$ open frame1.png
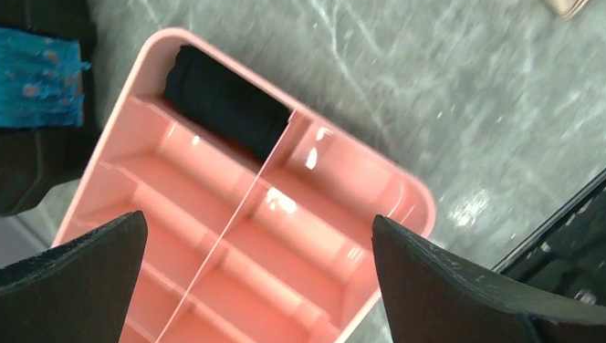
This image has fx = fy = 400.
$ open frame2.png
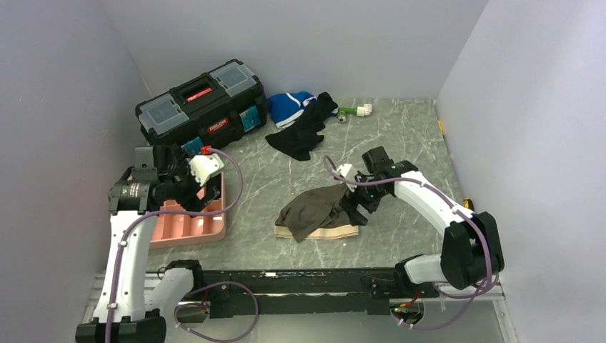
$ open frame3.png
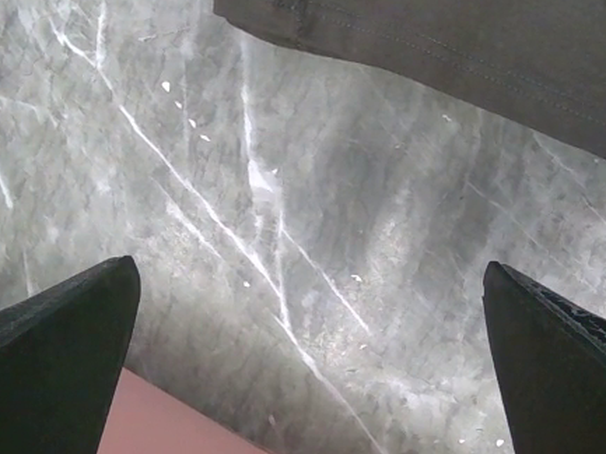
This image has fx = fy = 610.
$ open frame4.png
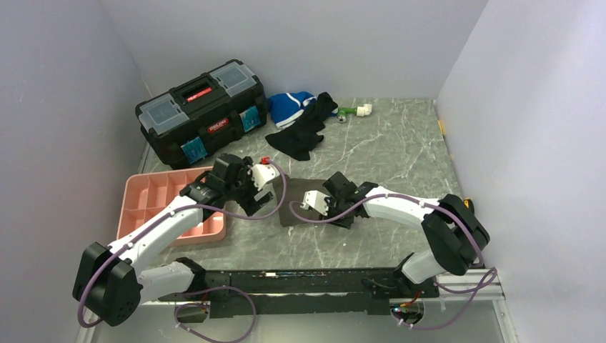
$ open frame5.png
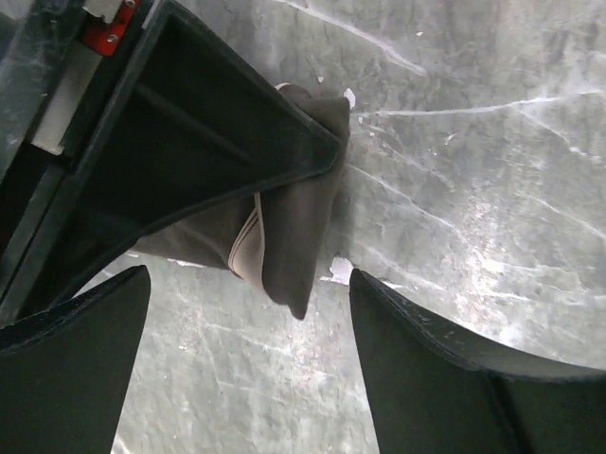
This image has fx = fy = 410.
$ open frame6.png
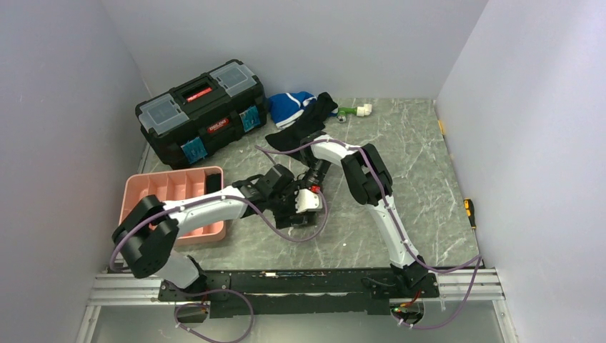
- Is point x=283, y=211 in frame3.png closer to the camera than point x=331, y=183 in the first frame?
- Yes.
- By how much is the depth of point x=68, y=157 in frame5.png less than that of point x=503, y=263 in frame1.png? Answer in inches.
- 9.4 inches.
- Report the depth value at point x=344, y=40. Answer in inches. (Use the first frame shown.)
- 13.1 inches.
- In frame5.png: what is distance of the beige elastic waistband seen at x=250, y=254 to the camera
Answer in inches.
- 7.2 inches.
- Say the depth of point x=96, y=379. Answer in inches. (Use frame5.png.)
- 3.9 inches.
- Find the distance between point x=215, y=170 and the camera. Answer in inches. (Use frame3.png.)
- 10.6 inches.
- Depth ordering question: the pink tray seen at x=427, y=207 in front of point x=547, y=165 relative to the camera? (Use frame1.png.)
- Yes.
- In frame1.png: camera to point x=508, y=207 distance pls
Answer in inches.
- 12.9 inches.
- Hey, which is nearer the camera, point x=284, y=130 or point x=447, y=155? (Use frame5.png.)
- Point x=284, y=130.
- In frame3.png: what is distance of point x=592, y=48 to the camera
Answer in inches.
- 8.6 inches.
